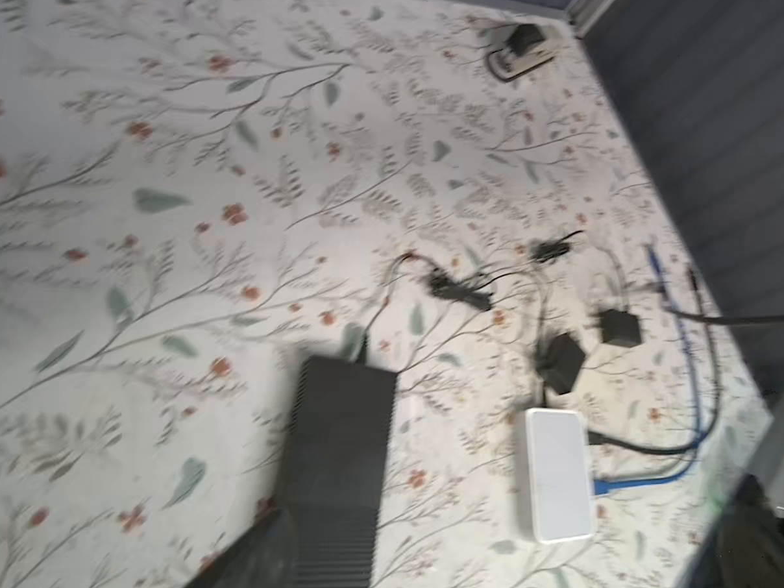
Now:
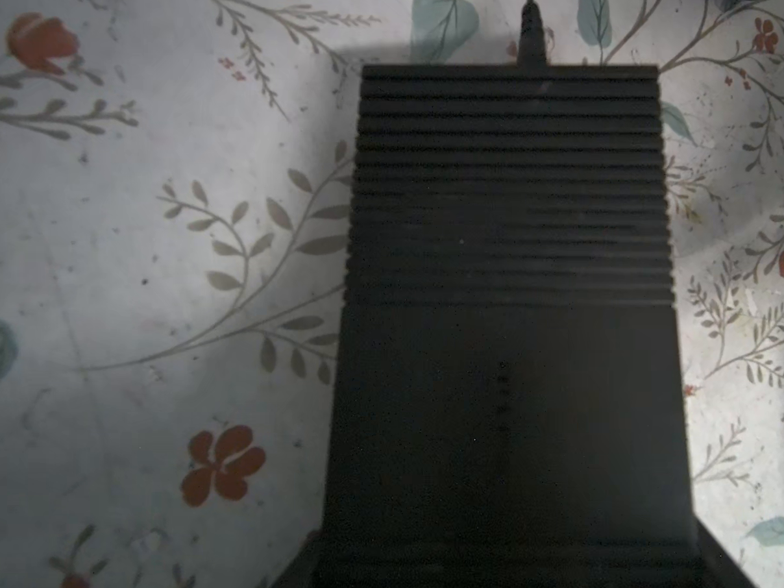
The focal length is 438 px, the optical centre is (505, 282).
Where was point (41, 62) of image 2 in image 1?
[220, 373]
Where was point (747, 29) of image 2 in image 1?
[489, 316]
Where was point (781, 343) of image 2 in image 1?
[508, 455]
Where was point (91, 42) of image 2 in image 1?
[235, 364]
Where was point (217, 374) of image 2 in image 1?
[267, 477]
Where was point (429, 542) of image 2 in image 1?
moved
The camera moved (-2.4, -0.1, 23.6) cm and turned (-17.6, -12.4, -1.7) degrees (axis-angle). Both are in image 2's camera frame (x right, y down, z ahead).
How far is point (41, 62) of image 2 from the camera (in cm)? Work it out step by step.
In image 1: (220, 373)
Lens distortion: small, but non-square pixels can throw off triangulation
Estimated depth ~ 9.3 cm
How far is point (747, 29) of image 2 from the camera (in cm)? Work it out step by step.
In image 1: (489, 316)
Lens distortion: small, but non-square pixels can throw off triangulation
Estimated depth ~ 18.6 cm
